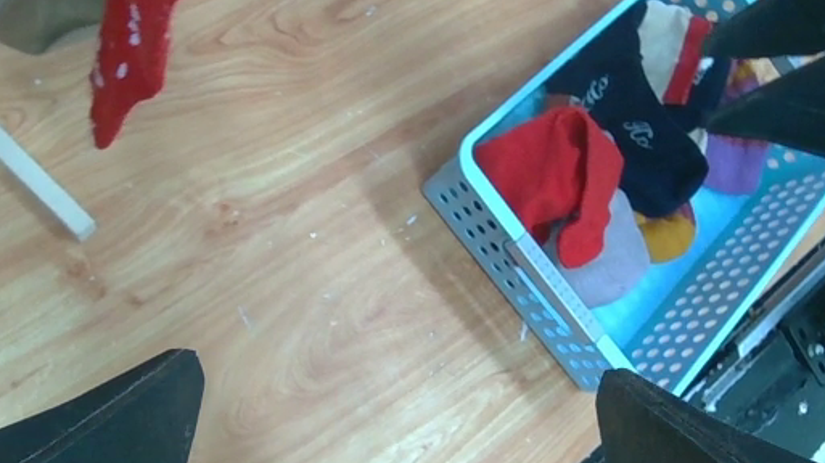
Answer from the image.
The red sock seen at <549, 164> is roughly 7.4 cm across.
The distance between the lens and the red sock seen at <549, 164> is 41.5 cm.
